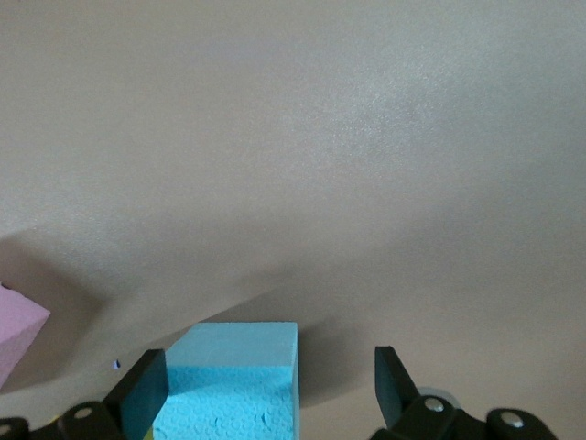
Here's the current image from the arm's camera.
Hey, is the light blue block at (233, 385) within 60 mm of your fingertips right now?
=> Yes.
